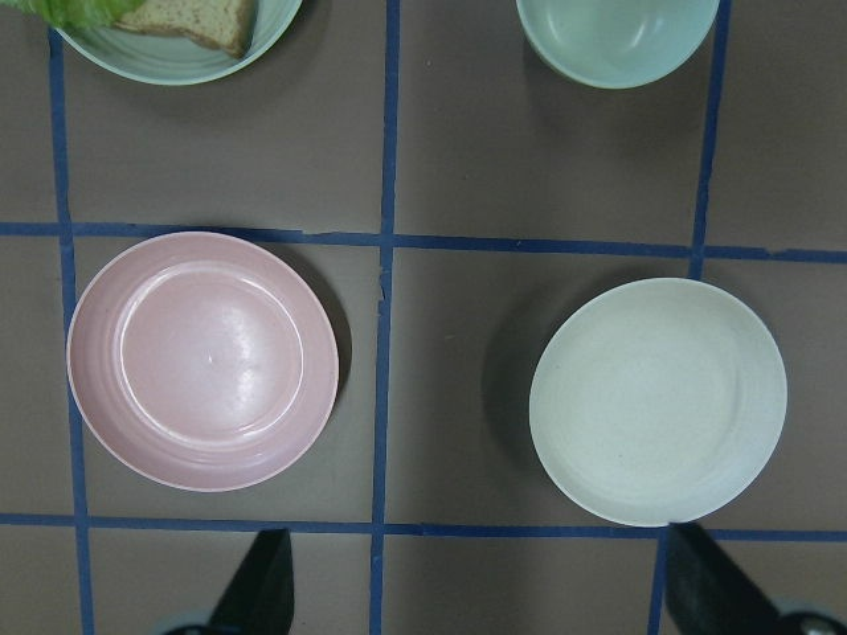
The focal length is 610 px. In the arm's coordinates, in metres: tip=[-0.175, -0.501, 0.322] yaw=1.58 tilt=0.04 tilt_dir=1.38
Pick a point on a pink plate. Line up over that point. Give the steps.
Pink plate: at (204, 353)
Spot straight below the gripper: (428, 341)
Offset right in the picture ≈ -0.177 m
Offset up in the picture ≈ -0.005 m
Picture right, in the arm's axes = (cos(yaw), sin(yaw)) = (cos(1.58), sin(1.58)) = (-0.009, 1.000)
Picture up, in the arm's axes = (-sin(yaw), cos(yaw)) = (-1.000, -0.009)
Move = offset right × picture right + offset up × picture up = -0.177 × (-0.009, 1.000) + (-0.005) × (-1.000, -0.009) = (0.007, -0.177) m
Target = tip + move = (-0.175, -0.501) + (0.007, -0.177) = (-0.168, -0.678) m
Length of the move = √(0.007² + (-0.177)²) = 0.177 m
Lined up to begin with (within 0.02 m)? 0.177 ≥ 0.02, so no
